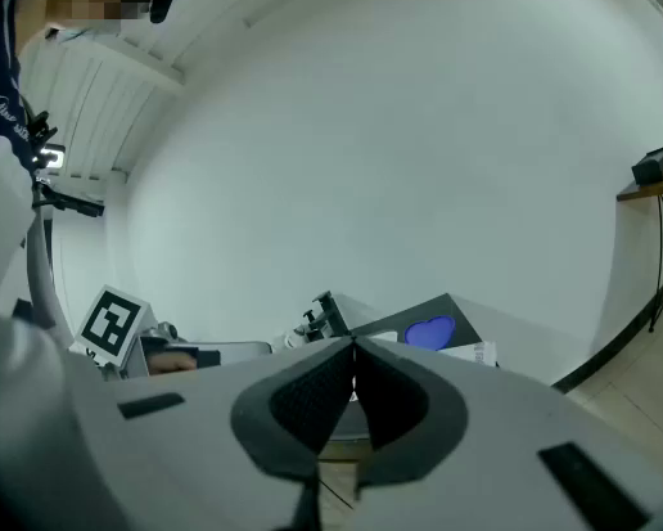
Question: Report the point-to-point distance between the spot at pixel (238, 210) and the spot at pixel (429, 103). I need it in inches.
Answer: 37.6 in.

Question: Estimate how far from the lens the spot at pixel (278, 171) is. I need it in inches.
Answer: 30.7 in.

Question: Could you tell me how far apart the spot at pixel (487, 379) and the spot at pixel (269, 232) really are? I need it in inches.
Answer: 33.9 in.

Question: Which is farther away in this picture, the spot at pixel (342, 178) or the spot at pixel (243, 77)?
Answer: The spot at pixel (243, 77).

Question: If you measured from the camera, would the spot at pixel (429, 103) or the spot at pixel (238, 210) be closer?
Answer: The spot at pixel (429, 103).

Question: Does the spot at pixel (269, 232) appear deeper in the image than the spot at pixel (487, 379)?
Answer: Yes.

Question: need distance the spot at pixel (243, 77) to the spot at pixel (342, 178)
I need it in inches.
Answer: 37.2 in.

